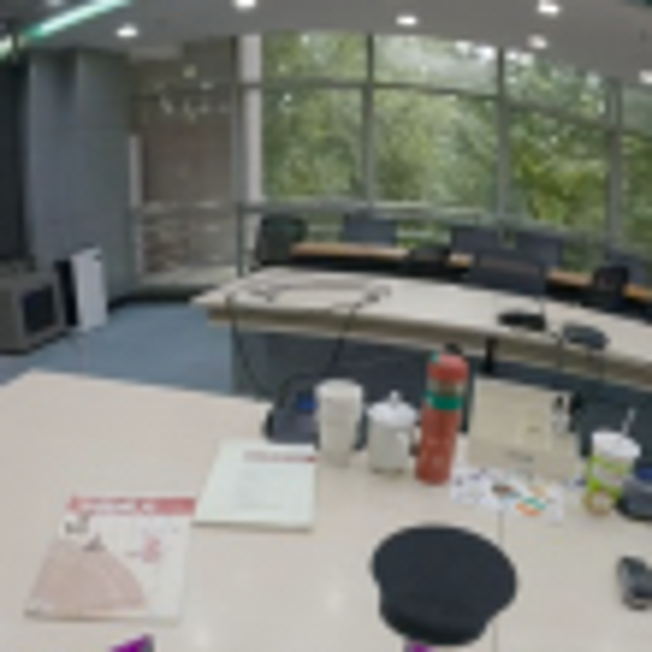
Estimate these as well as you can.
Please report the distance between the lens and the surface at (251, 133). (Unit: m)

5.417 m

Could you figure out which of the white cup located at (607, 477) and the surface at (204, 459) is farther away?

The surface at (204, 459)

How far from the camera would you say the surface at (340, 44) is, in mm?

4951 mm

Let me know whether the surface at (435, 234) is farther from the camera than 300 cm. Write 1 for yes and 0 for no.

1

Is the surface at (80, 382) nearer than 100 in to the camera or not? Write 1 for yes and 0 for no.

1

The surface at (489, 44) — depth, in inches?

172.8 in

